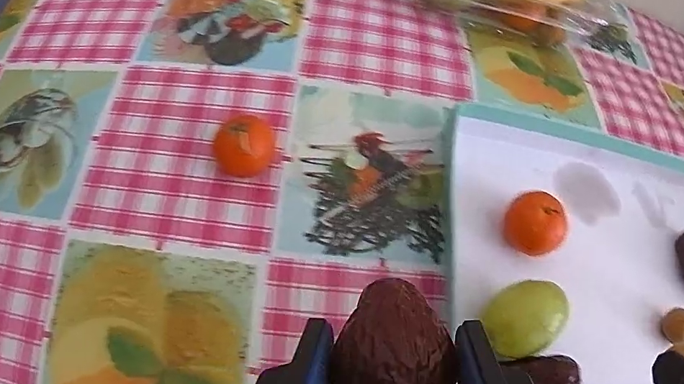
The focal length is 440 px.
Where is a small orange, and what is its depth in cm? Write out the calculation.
Pixel: (535, 225)
Endpoints: (535, 190), (535, 255)
Span in pixels = 255 - 190 = 65 px
Real span ≈ 3.7 cm
Distance = focal length * real span / span in pixels = 440 * 3.7 / 65 = 25.0 cm
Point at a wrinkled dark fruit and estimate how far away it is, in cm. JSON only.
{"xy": [391, 359], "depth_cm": 9.9}
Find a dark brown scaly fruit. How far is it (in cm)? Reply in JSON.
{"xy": [555, 375], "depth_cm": 20.1}
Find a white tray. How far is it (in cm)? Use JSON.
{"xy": [615, 264], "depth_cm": 27.5}
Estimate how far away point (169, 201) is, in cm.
22.7
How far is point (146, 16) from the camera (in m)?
0.28
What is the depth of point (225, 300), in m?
0.21
